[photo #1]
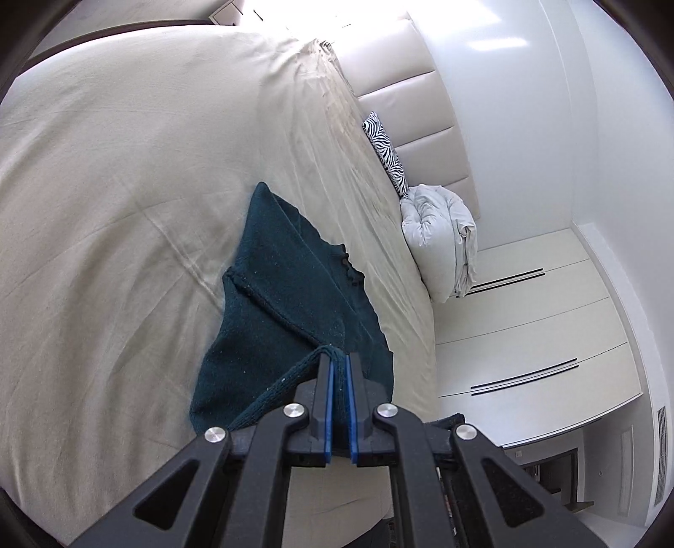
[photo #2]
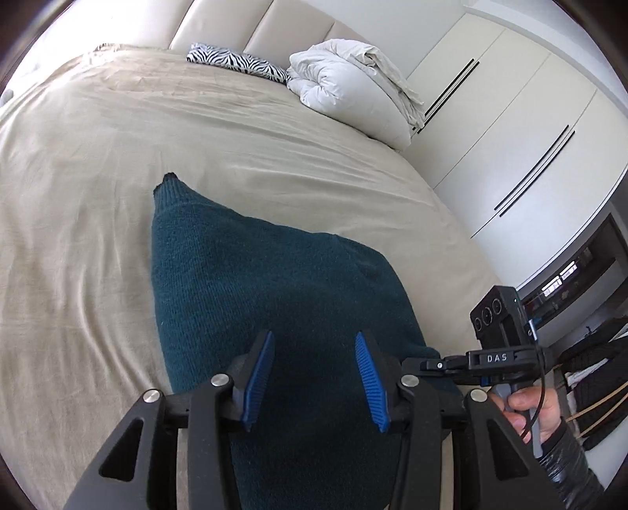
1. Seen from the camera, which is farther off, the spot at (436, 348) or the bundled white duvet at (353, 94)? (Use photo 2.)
bundled white duvet at (353, 94)
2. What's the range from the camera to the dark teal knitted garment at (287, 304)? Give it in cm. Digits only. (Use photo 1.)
28.0
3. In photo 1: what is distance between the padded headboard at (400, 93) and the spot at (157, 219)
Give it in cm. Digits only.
162.9
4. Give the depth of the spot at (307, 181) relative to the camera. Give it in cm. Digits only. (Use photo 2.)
35.4
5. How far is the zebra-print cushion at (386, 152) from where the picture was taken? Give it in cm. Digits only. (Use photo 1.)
130.0
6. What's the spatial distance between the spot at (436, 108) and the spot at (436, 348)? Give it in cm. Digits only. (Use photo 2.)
185.6
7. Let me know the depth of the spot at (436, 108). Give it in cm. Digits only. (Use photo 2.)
133.3
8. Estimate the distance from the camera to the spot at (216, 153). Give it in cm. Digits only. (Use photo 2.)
28.0
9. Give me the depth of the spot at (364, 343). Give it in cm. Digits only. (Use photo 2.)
10.1
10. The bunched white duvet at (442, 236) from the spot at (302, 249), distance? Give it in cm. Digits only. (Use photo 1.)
107.4
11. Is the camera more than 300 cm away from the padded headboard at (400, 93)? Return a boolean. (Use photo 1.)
False
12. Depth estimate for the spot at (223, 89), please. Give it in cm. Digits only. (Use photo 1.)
23.8
